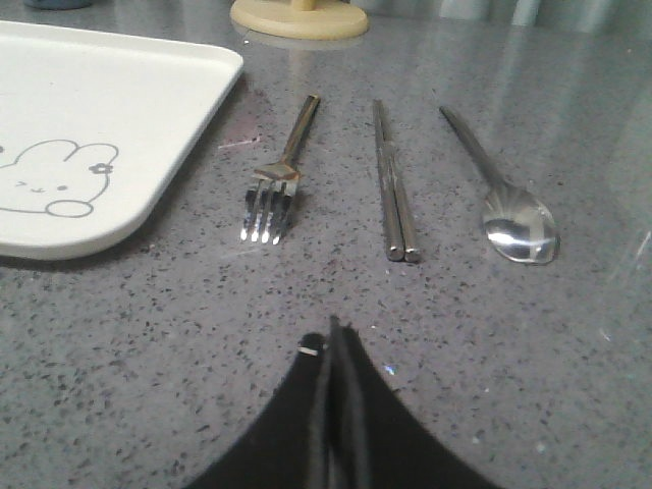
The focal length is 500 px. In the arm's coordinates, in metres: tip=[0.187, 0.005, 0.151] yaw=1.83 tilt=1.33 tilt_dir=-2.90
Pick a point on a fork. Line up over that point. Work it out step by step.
Fork: pixel (272, 191)
Where the gripper would land: (329, 476)
Error right in the image ≈ -0.026 m
Error up in the image ≈ 0.125 m
Image right, in the arm's axes = (cos(yaw), sin(yaw)) = (cos(1.83), sin(1.83)) = (-0.256, 0.967)
Image up, in the arm's axes = (-sin(yaw), cos(yaw)) = (-0.967, -0.256)
Move = error right * image right + error up * image up = -0.026 * (-0.256, 0.967) + 0.125 * (-0.967, -0.256) = (-0.114, -0.057) m
Goal = tip + move = (0.187, 0.005) + (-0.114, -0.057) = (0.073, -0.052) m
Length of the move = sqrt((-0.114)^2 + (-0.057)^2) = 0.127 m
Lined up before moving (within 0.02 m)? 0.127 >= 0.02, so no
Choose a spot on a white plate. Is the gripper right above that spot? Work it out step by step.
White plate: pixel (105, 111)
Where the gripper would land: (329, 476)
Error right in the image ≈ -0.139 m
Error up in the image ≈ 0.226 m
Image right, in the arm's axes = (cos(yaw), sin(yaw)) = (cos(1.83), sin(1.83)) = (-0.256, 0.967)
Image up, in the arm's axes = (-sin(yaw), cos(yaw)) = (-0.967, -0.256)
Move = error right * image right + error up * image up = -0.139 * (-0.256, 0.967) + 0.226 * (-0.967, -0.256) = (-0.183, -0.192) m
Goal = tip + move = (0.187, 0.005) + (-0.183, -0.192) = (0.004, -0.187) m
Length of the move = sqrt((-0.183)^2 + (-0.192)^2) = 0.265 m
Lined up (within 0.02 m)? 0.265 >= 0.02, so no
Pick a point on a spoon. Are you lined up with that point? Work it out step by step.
Spoon: pixel (520, 224)
Where the gripper would land: (329, 476)
Error right in the image ≈ 0.094 m
Error up in the image ≈ 0.128 m
Image right, in the arm's axes = (cos(yaw), sin(yaw)) = (cos(1.83), sin(1.83)) = (-0.256, 0.967)
Image up, in the arm's axes = (-sin(yaw), cos(yaw)) = (-0.967, -0.256)
Move = error right * image right + error up * image up = 0.094 * (-0.256, 0.967) + 0.128 * (-0.967, -0.256) = (-0.148, 0.058) m
Goal = tip + move = (0.187, 0.005) + (-0.148, 0.058) = (0.039, 0.063) m
Length of the move = sqrt((-0.148)^2 + 0.058^2) = 0.159 m
Lined up (within 0.02 m)? 0.159 >= 0.02, so no
